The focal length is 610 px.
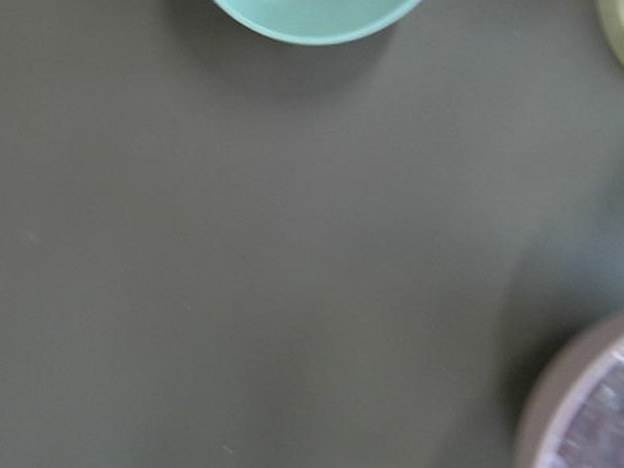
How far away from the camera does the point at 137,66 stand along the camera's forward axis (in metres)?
0.341

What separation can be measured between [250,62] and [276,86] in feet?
0.067

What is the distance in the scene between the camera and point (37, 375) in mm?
352

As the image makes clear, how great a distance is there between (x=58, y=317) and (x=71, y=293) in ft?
0.053

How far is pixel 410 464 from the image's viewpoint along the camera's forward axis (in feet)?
1.180

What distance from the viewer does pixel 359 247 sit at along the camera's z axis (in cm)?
35.1

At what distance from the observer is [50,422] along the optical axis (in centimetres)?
35.4

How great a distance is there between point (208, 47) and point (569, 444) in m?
0.290

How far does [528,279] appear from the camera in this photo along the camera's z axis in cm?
35.3

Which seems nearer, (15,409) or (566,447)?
(566,447)

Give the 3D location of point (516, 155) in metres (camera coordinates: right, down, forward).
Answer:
(0.115, -0.044, 0.349)

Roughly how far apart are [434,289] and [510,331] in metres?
0.049

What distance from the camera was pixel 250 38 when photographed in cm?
34.2

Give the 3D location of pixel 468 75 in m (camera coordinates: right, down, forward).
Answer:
(0.088, -0.090, 0.346)

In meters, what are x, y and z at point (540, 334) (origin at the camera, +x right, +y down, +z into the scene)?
(0.129, 0.057, 0.355)

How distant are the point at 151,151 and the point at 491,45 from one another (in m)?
0.203

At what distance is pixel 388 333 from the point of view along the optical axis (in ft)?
1.163

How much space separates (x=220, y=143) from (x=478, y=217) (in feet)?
0.503

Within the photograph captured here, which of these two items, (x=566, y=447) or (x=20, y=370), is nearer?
(x=566, y=447)

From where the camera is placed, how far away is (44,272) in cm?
34.8
